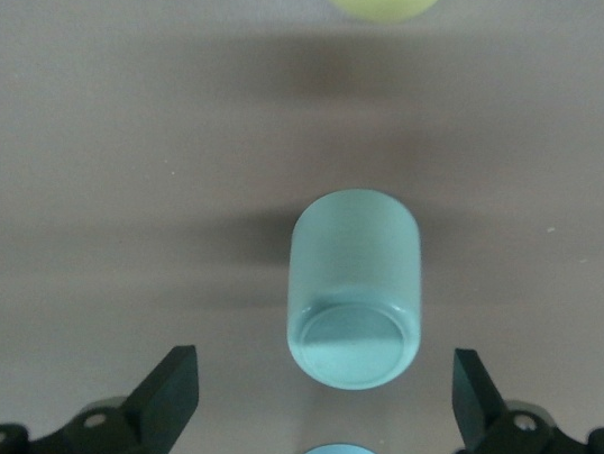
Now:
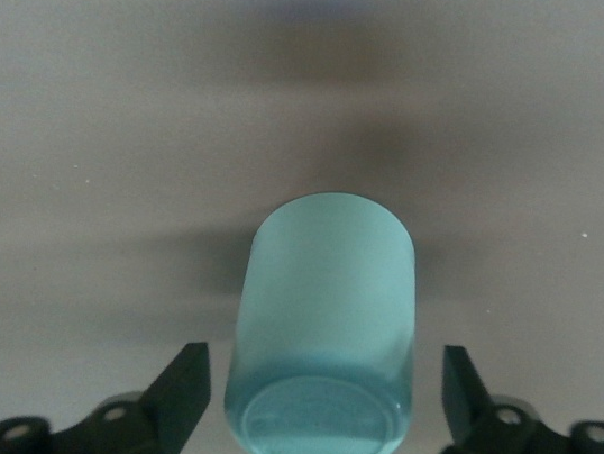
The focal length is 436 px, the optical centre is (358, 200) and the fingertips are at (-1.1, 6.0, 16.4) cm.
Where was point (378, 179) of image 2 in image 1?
[395, 179]
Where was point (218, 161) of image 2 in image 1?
[270, 162]
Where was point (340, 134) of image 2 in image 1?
[366, 143]
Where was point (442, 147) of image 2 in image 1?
[447, 156]
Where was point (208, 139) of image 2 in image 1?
[262, 145]
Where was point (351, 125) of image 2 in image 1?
[375, 137]
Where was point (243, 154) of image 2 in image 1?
[289, 157]
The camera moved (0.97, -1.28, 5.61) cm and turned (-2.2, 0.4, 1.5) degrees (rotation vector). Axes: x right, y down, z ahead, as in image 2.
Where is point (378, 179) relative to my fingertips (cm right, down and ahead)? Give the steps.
In image 1: (395, 179)
Lens distortion: small
Corrected for the turn = (395, 179) rotated by (2.2, -0.4, -1.5) degrees = (391, 161)
Parallax in y = 161 - 179 = -18 px
Pixels from centre = 161 - 200 = -39 px
Depth = (focal length · move down - pixels from centre · move ahead) / parallax = (436 · (-1.28) - (-39) · 5.61) / (-18) = (-558.08 - (-218.79)) / (-18) = -339.29 / (-18) = 18.8 cm
Right of the camera = (x - centre x) · depth / focal length = (378 - 358) · 18.8 / 436 = 0.9 cm
Down from the camera = (y - centre y) · depth / focal length = (179 - 200) · 18.8 / 436 = -0.9 cm
Offset = (right, down, depth) - fingertips = (0.9, -0.9, 18.8) - (-1.1, 6.0, 16.4) = (2.0, -6.9, 2.4) cm
Would the fingertips close on that exact spot? no
